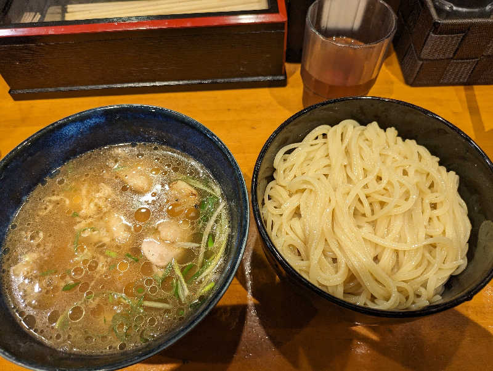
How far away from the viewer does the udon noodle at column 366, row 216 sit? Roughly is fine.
It's about 336 mm away.
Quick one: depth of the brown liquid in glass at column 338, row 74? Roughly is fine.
The camera is 427 mm from the brown liquid in glass at column 338, row 74.
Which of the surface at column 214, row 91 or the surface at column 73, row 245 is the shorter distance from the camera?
It's the surface at column 73, row 245.
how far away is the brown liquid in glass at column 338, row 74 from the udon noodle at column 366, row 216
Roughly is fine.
The distance is about 153 mm.
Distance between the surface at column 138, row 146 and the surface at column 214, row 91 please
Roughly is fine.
Close to 139 mm.
